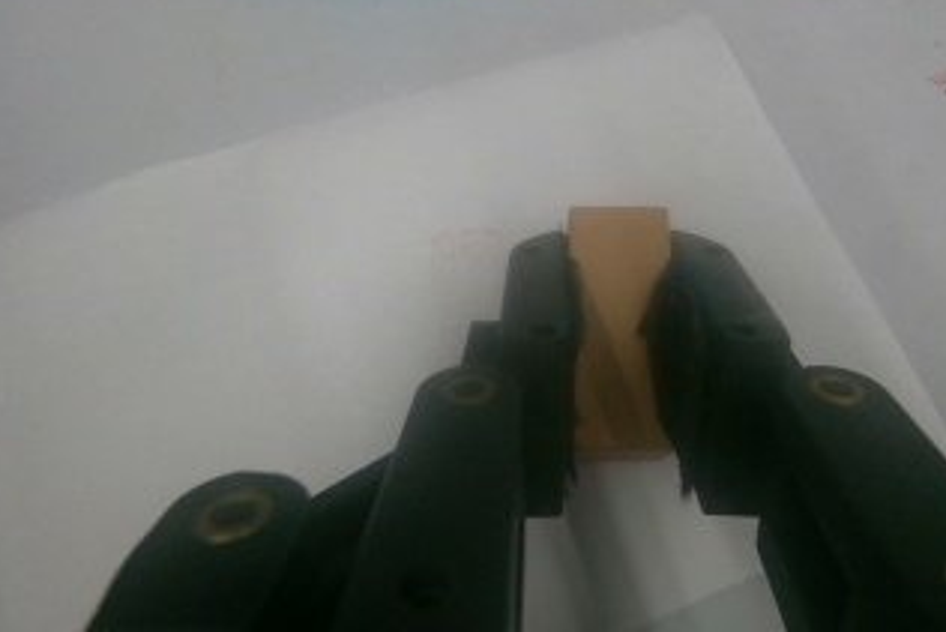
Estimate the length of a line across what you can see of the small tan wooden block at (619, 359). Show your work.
Real span ≈ 3.7 cm
Edges: (619, 208), (619, 456)
Apparent span = 456 − 208 = 248 px
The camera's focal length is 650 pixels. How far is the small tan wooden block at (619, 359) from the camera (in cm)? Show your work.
Depth = focal length × real span / apparent span = 650 × 3.7 / 248 = 9.7 cm
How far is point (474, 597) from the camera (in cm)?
4.9
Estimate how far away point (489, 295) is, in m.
0.116
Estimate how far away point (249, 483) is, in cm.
6.4
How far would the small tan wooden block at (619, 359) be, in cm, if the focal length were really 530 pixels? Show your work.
Depth = focal length × real span / apparent span = 530 × 3.7 / 248 = 7.9 cm
